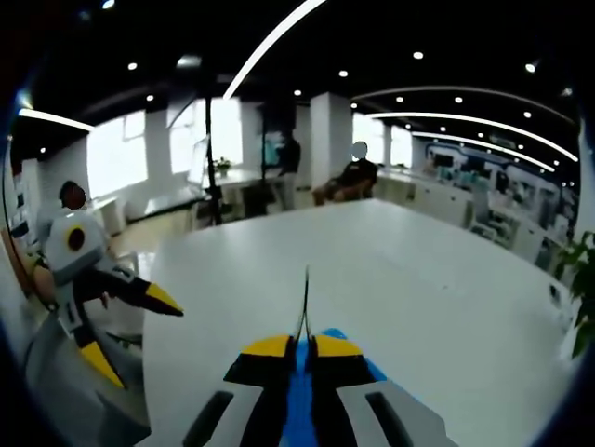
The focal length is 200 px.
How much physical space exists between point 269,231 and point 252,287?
0.306 m

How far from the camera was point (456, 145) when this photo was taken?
151.28 inches

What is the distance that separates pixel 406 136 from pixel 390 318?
672.5cm

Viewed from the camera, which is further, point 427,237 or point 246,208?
point 246,208

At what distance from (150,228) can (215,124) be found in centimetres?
246.6

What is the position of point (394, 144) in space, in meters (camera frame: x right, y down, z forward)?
(2.917, -2.925, 5.049)

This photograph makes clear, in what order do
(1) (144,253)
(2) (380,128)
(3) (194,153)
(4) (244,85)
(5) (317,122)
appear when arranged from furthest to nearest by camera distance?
1. (2) (380,128)
2. (5) (317,122)
3. (4) (244,85)
4. (1) (144,253)
5. (3) (194,153)

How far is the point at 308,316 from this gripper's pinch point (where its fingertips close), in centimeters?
20.6

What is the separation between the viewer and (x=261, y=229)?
68.3 centimetres

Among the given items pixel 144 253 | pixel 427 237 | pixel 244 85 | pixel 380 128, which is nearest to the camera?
pixel 427 237

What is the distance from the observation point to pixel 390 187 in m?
3.121

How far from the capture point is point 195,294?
0.357 metres

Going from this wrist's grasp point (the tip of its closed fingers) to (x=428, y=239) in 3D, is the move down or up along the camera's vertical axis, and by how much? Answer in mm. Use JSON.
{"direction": "up", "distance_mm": 62}

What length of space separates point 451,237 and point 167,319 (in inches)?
36.59

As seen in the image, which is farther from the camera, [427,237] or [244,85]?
[244,85]

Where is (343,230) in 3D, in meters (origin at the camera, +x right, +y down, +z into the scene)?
(0.152, -0.033, 0.675)

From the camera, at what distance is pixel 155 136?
282.4 cm

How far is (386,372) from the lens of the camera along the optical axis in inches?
8.13

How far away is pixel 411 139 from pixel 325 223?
652.0 cm

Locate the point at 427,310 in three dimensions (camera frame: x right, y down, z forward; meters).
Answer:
(0.246, 0.136, 0.305)

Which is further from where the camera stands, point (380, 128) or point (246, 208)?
point (380, 128)

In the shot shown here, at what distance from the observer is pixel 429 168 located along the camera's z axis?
4.292m

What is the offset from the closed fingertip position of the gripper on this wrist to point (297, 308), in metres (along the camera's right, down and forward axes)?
(-0.007, 0.060, 0.210)

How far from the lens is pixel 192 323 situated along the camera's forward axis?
0.933 ft

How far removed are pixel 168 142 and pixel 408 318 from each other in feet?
14.838

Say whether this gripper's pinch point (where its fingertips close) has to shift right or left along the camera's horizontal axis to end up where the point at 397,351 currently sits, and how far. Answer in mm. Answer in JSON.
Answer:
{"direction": "right", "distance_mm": 142}

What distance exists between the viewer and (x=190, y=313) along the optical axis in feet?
1.004
